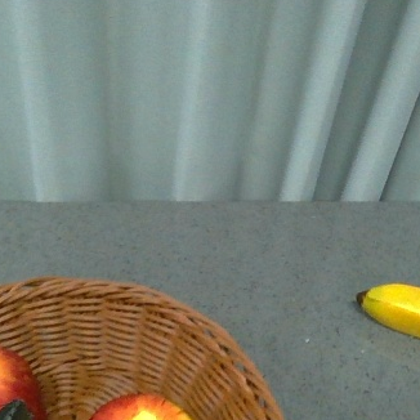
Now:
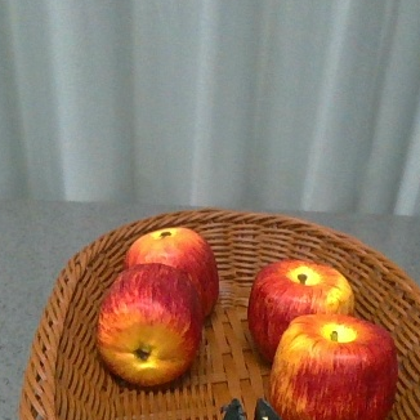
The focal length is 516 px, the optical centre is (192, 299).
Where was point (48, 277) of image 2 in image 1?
out of view
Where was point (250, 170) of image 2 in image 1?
[111, 152]
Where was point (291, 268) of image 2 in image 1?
[127, 419]
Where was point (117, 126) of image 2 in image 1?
out of view
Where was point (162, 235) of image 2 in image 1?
out of view
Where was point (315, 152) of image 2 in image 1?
[186, 136]
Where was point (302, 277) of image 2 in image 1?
out of view
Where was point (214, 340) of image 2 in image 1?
out of view
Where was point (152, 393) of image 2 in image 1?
out of view
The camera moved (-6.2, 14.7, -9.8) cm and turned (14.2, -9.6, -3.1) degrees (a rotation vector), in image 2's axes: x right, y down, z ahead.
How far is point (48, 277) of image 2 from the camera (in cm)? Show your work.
Match in image 1: out of view, so can't triangulate
Estimated depth ≈ 47.4 cm
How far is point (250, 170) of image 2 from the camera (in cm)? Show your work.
Match in image 1: (111, 152)
Lens distortion: small
Corrected for the turn = (111, 152) rotated by (-14.2, 9.6, 3.1) degrees = (204, 283)
Shift in y = 283 − 170 = 113 px
Pixels from centre = 283 − 299 = -16 px
Depth = (focal length × move down − pixels from centre × move ahead) / shift = (516 × 14.7 − (-16) × (-9.8)) / 113 = (7585.2 − 156.8) / 113 = 7428.4 / 113 = 65.7 cm
